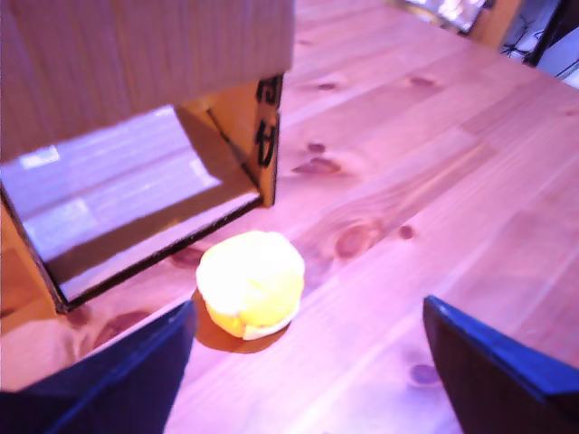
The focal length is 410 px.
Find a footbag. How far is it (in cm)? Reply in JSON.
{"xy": [251, 280], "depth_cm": 20.3}
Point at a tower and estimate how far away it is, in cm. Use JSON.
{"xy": [137, 99], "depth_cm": 17.4}
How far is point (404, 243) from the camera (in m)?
0.281
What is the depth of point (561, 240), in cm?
29.7
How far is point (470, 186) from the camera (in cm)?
32.9
